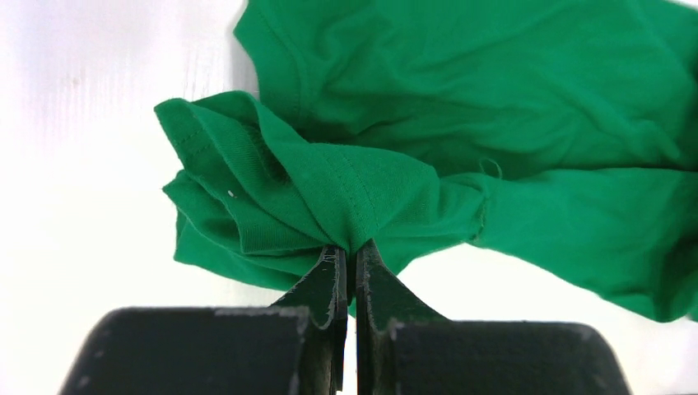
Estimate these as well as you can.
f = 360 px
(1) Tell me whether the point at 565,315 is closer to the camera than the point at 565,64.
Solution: No
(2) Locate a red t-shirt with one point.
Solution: I can't answer that: there isn't a red t-shirt in the photo.
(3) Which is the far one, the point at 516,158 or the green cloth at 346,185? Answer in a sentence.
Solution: Between the point at 516,158 and the green cloth at 346,185, the one lying at greater depth is the point at 516,158.
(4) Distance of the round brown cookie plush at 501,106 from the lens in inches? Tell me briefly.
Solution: I don't see a round brown cookie plush.
